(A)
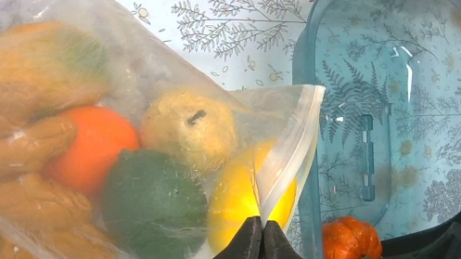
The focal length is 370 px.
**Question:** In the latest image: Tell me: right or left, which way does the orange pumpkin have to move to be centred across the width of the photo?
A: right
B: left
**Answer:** B

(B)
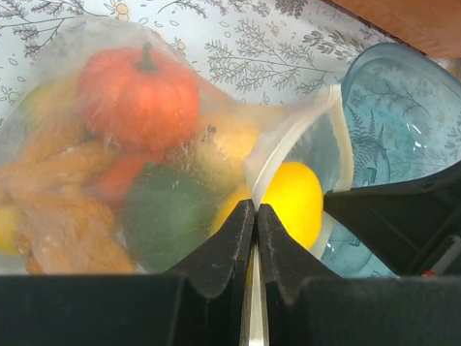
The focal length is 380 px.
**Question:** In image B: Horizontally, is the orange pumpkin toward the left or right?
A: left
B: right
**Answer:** A

